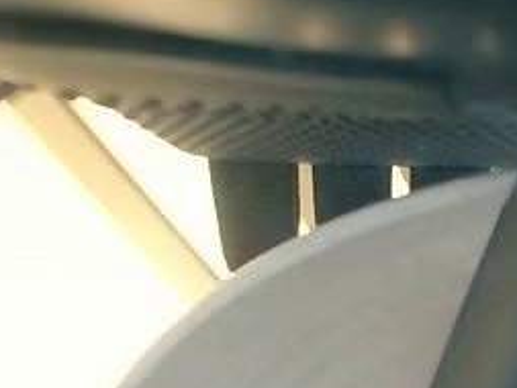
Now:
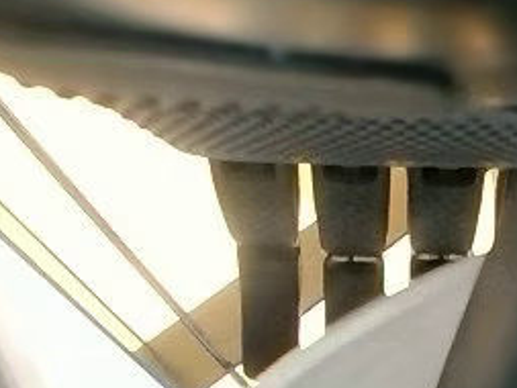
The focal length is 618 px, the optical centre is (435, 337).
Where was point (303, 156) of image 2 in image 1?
on the gripper
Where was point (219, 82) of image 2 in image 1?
on the gripper
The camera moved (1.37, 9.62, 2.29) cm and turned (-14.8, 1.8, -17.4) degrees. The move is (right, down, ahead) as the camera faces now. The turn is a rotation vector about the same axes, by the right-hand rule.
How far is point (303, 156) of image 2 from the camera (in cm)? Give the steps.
In image 1: it moves with the camera, so can't triangulate
Estimated depth ≈ 7.6 cm
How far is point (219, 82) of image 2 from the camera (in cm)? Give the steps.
In image 1: it moves with the camera, so can't triangulate
Estimated depth ≈ 6.0 cm
